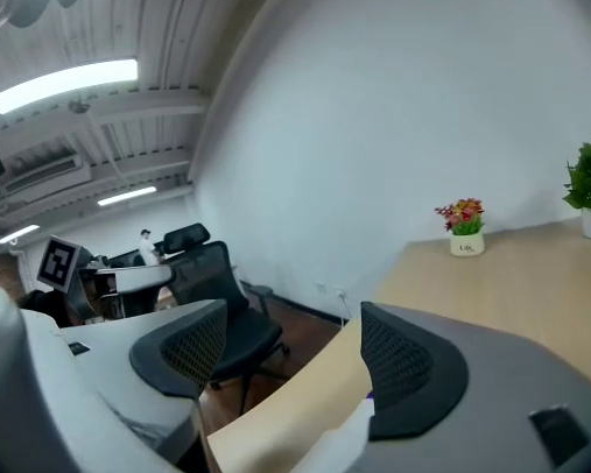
Depth-wise, of pixel 312,145 and pixel 310,348, the nearer is pixel 312,145.
Depth-wise, of pixel 434,310 and pixel 449,253, the nearer is pixel 434,310.
Depth-wise, of pixel 164,75 and pixel 337,114, the nearer is pixel 337,114.
Pixel 164,136 has a depth from the camera of three hundred forty-one centimetres.
